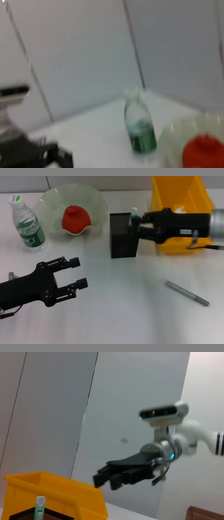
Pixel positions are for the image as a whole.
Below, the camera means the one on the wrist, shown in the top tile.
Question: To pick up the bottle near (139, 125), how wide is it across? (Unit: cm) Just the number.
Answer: 5.8

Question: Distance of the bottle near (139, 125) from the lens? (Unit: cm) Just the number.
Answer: 44.9

